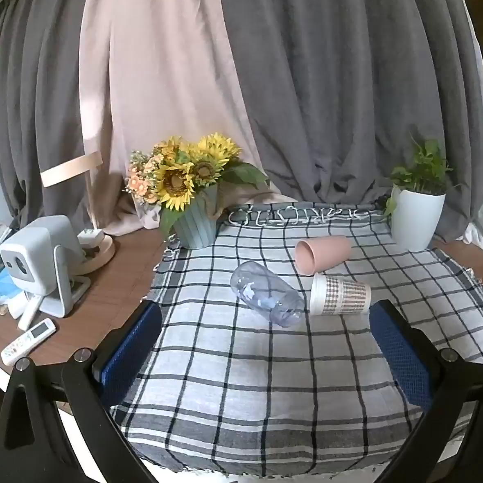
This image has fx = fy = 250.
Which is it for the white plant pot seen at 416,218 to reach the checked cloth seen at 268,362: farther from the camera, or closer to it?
closer
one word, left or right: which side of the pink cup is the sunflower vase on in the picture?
left
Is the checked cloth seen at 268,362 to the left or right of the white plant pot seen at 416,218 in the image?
left
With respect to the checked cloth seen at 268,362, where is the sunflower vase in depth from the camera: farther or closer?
farther
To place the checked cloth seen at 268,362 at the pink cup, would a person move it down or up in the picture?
up
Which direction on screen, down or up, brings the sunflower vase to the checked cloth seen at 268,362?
down
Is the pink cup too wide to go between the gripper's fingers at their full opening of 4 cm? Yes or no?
Yes.
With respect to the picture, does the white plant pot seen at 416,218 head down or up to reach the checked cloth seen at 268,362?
down
